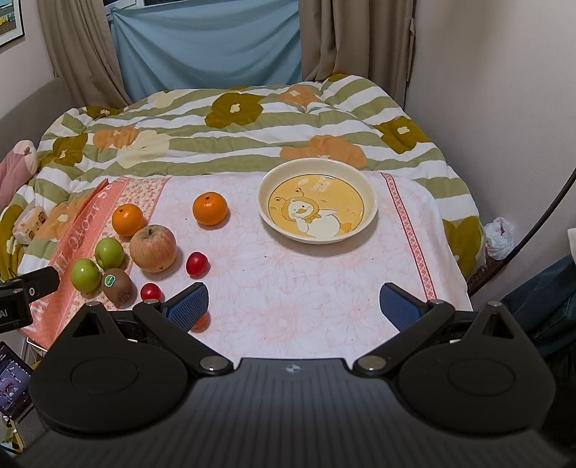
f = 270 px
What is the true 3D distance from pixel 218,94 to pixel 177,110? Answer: ~211 millimetres.
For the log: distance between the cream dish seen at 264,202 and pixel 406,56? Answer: ~1355 millimetres.
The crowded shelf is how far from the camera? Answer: I can't spot any crowded shelf.
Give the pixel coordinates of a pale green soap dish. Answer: The camera can't see the pale green soap dish from here.
